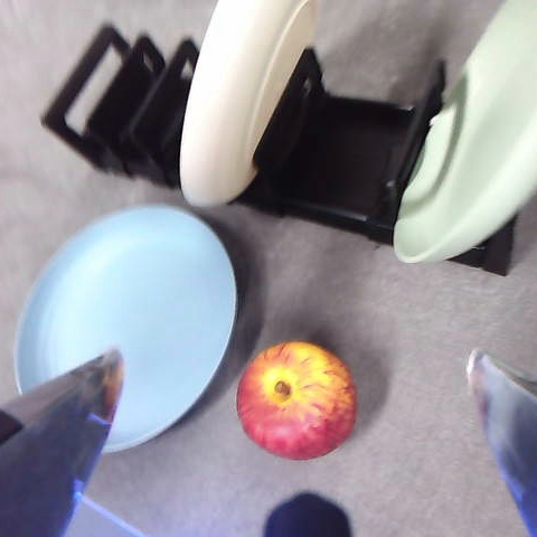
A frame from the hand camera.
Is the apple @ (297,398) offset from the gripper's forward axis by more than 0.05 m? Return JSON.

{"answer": true}

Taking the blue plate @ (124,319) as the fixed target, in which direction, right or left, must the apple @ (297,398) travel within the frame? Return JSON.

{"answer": "left"}

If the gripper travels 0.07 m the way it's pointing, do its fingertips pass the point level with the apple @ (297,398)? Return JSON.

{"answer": false}

